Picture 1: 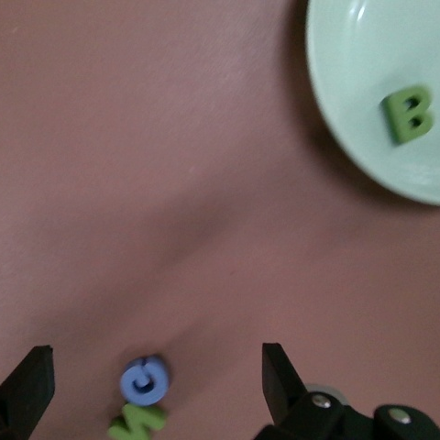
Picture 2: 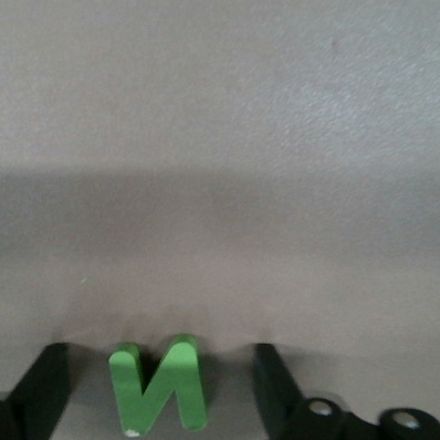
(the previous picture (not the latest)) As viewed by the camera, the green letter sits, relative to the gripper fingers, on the right.
